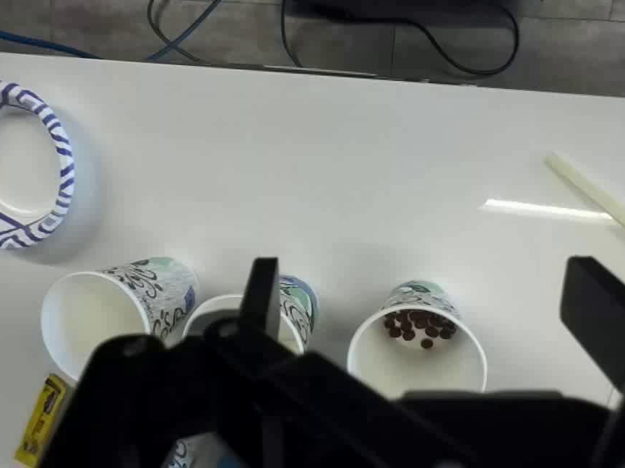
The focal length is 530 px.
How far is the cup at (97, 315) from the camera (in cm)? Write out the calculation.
Actual size ≈ 12.8 cm
Edge pixels: (44, 340), (192, 271)
Apparent size = √((192 − 44)² + (340 − 271)²) = 163 px
Distance = focal length × actual size ÷ apparent size = 530 × 12.8 ÷ 163 = 41.6 cm
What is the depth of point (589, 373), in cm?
42.4
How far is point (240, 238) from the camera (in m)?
0.474
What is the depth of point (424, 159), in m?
0.426
